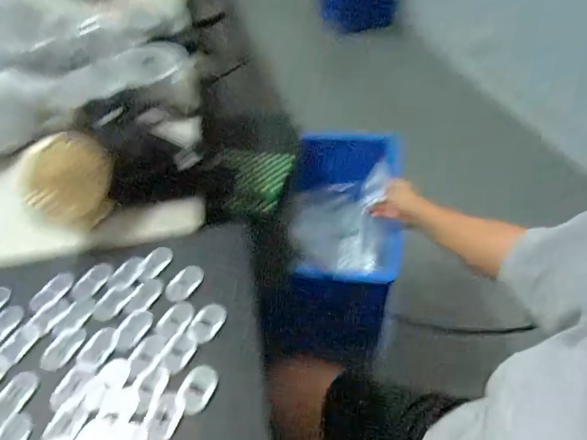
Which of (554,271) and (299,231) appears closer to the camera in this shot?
(554,271)

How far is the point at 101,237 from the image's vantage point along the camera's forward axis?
1.471 feet

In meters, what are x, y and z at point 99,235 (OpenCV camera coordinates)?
(-0.224, 0.017, 0.449)

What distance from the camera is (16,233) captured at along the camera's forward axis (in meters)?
0.560

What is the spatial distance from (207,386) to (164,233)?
189 millimetres

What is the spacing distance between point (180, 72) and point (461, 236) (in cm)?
51.2

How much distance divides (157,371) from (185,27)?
683mm

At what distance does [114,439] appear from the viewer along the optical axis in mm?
302

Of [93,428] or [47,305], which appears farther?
[47,305]

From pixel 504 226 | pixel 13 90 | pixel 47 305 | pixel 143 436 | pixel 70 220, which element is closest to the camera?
pixel 143 436

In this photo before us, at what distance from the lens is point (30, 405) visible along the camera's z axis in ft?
1.068

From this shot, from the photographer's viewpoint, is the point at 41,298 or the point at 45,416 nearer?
the point at 45,416

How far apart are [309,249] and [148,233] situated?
0.509 meters

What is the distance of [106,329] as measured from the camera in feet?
1.214

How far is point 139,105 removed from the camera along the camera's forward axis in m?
0.579

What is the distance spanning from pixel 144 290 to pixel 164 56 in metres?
0.410

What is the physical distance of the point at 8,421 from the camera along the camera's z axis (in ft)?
1.037

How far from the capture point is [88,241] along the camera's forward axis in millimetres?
448

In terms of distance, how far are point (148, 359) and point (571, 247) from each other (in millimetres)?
371

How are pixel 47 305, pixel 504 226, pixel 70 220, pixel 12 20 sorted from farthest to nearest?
pixel 12 20
pixel 504 226
pixel 70 220
pixel 47 305

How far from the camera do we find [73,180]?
1.399 ft

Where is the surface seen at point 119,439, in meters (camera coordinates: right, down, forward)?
(-0.135, 0.171, 0.302)

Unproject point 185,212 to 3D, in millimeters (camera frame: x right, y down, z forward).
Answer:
(-130, -9, 465)
